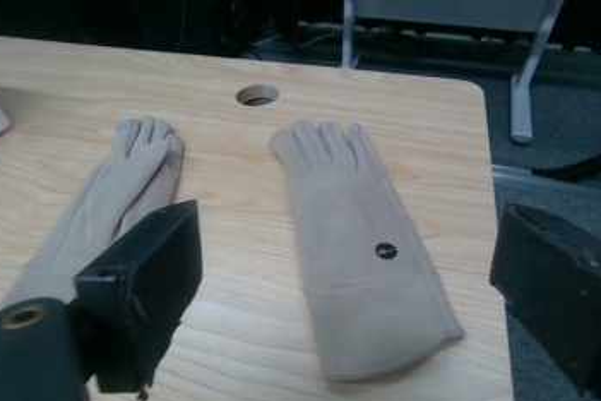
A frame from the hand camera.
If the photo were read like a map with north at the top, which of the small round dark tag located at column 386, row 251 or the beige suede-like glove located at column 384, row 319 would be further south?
the beige suede-like glove
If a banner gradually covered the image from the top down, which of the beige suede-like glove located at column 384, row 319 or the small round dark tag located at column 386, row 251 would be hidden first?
the small round dark tag
